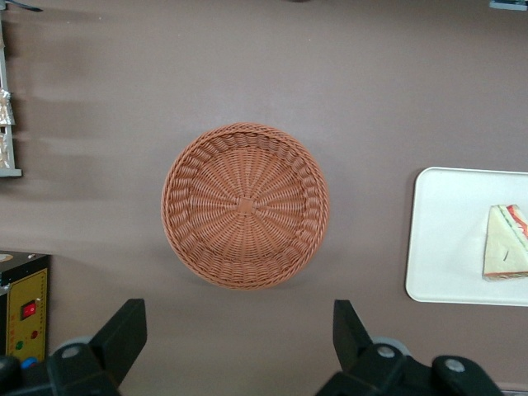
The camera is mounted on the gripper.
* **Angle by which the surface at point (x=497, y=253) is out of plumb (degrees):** 87°
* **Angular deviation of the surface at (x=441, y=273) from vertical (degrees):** 90°
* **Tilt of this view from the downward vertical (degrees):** 4°
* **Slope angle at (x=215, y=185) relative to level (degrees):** 3°
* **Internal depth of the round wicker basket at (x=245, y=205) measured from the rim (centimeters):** 4.6 centimetres
